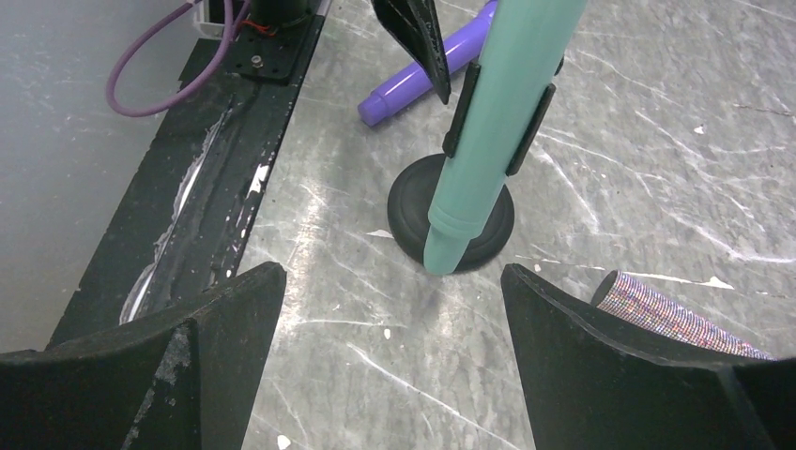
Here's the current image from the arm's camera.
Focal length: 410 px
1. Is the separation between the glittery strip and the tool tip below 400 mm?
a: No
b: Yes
b
